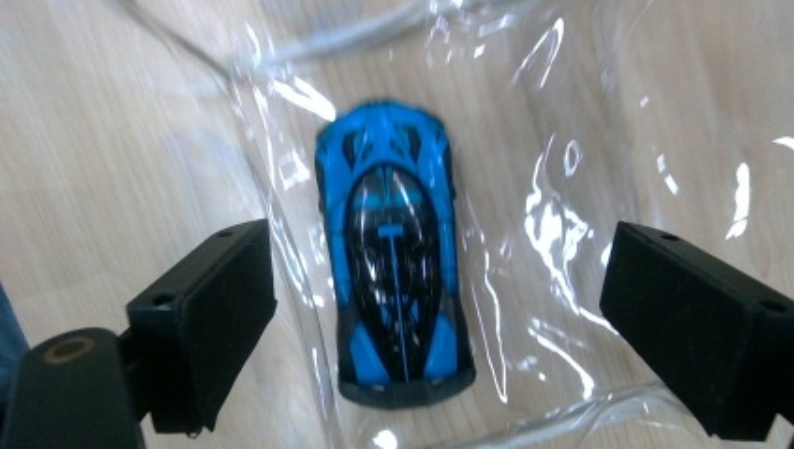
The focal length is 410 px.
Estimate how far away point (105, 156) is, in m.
0.21
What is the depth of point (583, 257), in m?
0.23
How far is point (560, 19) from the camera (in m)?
0.21
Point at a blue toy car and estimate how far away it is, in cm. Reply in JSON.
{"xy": [381, 158], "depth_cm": 19.7}
